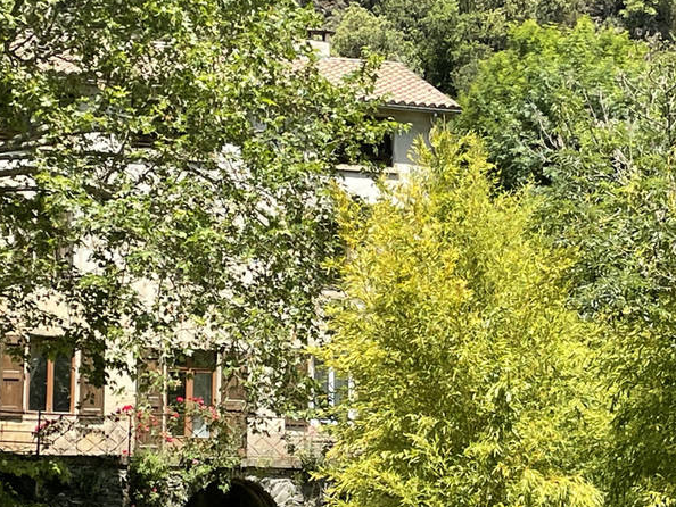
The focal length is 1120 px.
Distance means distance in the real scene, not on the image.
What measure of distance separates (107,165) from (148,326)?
1.81 metres

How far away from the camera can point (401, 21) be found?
1883 inches

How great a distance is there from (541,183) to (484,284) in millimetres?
20563

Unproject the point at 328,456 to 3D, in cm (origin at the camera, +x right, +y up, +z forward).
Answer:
(-11, -237, 1296)

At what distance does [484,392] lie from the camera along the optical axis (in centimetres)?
1056

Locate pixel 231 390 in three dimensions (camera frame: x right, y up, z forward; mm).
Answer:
(-2315, -2991, 24374)

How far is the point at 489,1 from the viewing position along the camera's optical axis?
1850 inches

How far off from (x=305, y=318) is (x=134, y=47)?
3.42 meters

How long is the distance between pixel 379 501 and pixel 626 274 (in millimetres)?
4365

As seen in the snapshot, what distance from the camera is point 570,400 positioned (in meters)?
11.6

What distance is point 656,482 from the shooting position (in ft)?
33.3

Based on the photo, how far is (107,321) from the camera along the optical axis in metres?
13.2

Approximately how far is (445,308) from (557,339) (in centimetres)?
136

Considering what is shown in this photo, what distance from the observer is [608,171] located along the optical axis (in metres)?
20.1

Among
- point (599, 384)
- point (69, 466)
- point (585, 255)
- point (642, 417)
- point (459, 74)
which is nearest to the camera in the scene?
point (642, 417)

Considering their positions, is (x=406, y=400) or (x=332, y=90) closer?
(x=406, y=400)

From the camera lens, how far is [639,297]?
1169 cm

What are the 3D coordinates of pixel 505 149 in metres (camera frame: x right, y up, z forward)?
(4.63, 2.87, 30.82)

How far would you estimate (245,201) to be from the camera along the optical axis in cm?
1199

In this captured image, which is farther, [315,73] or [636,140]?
[636,140]

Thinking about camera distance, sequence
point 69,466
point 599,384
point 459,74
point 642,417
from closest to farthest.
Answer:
point 642,417
point 599,384
point 69,466
point 459,74

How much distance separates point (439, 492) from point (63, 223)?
16.1 ft

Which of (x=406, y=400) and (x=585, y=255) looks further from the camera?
(x=585, y=255)
